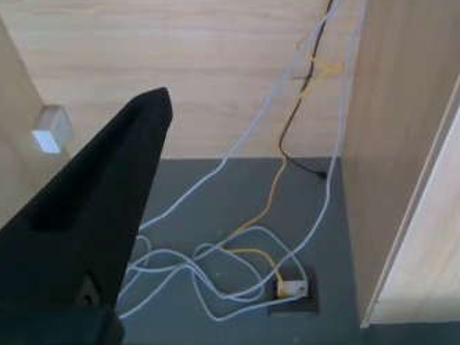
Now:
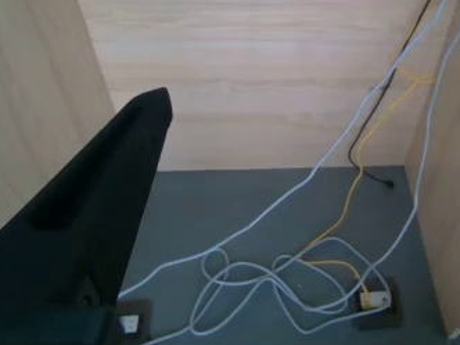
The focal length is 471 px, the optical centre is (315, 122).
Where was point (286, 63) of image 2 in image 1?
[203, 51]
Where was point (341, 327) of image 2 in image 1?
[255, 315]
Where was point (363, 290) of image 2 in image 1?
[278, 278]
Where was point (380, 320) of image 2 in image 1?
[296, 309]
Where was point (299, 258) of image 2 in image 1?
[221, 246]
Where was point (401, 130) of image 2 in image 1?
[331, 122]
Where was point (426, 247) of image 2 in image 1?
[349, 238]
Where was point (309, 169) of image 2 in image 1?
[243, 159]
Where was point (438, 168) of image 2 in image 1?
[357, 158]
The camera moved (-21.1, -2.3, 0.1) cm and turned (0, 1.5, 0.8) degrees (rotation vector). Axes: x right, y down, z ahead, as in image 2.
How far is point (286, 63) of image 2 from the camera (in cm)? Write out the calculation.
In image 1: (203, 51)
Lens distortion: small
Corrected for the turn = (203, 51) rotated by (0, -1.5, -0.8) degrees = (189, 52)
Disparity in x = 189 - 286 = -97 px
Pixels from centre = 189 - 315 = -126 px
Depth = (focal length * move right - pixels from centre * move ahead) / disparity = (471 * (-21.1) - (-126) * 0.1) / (-97) = (-9938.1 - (-12.6)) / (-97) = -9925.5 / (-97) = 102.3 cm
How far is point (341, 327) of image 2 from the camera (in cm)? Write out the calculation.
In image 1: (255, 315)
Lens distortion: small
Corrected for the turn = (255, 315) rotated by (0, -1.5, -0.8) degrees = (245, 317)
Disparity in x = 245 - 341 = -96 px
Pixels from centre = 245 - 315 = -70 px
Depth = (focal length * move right - pixels from centre * move ahead) / disparity = (471 * (-21.1) - (-70) * 0.1) / (-96) = (-9938.1 - (-7)) / (-96) = -9931.1 / (-96) = 103.4 cm
